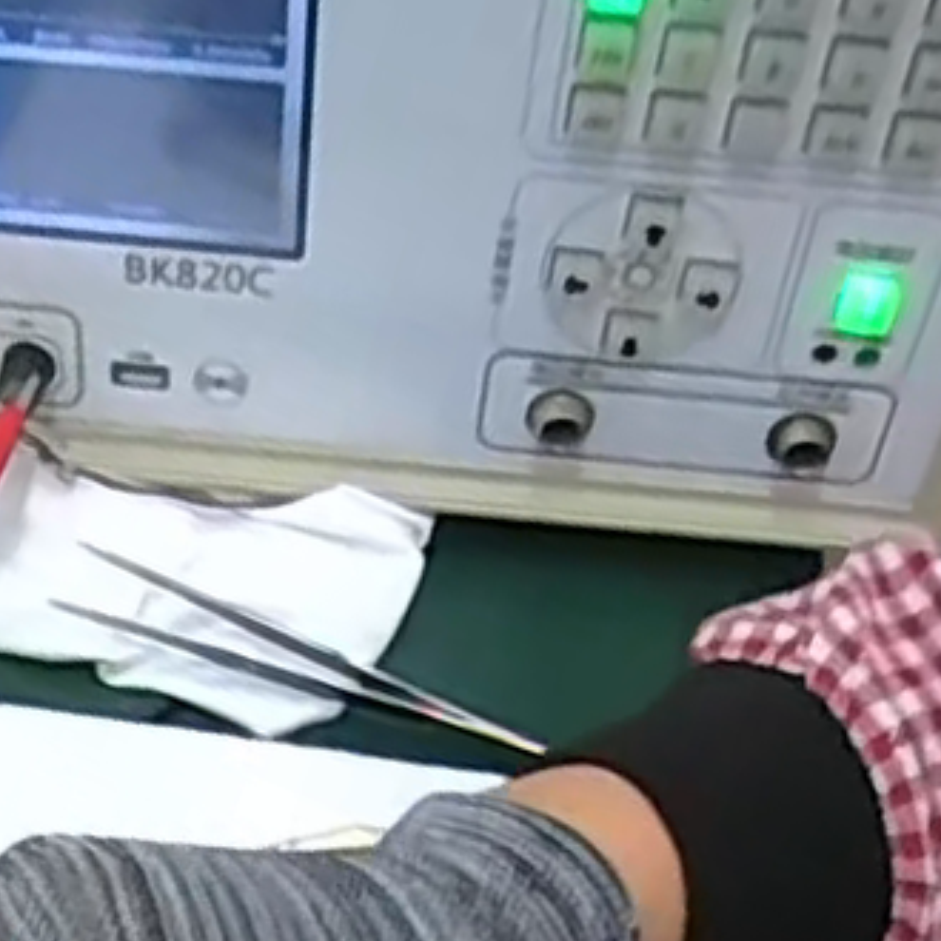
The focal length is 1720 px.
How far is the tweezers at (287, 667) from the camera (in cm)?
40.8
